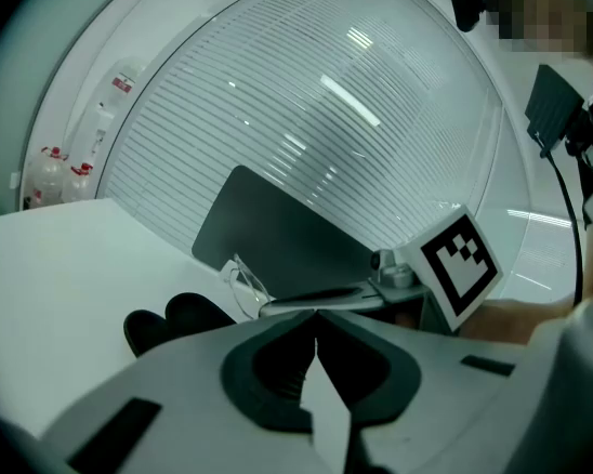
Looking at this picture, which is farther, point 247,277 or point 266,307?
point 247,277

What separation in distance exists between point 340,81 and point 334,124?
135 millimetres

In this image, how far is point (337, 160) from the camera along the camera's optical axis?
36.8 cm

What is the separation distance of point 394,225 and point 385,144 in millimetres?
236

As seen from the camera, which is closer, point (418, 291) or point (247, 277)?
point (418, 291)

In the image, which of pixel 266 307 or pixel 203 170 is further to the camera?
pixel 203 170

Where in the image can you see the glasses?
(242,281)

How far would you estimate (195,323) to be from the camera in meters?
0.20

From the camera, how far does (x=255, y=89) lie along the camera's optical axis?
0.30 metres

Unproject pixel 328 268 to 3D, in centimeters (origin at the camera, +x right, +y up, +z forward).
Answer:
(7.8, -8.0, 39.6)

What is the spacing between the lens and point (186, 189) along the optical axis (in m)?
0.34

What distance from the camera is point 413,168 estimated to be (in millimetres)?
401

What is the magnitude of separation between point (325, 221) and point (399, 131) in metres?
0.36

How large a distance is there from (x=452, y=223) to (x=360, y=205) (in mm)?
334

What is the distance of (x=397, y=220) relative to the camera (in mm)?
428

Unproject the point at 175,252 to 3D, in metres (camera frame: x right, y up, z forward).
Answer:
(-0.284, -0.038, 0.344)

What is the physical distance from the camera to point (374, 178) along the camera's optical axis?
0.39 meters

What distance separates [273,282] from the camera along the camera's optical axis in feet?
1.28
